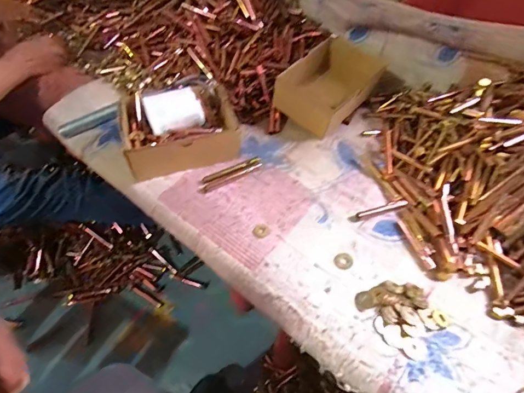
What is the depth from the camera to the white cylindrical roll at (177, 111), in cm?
59.4
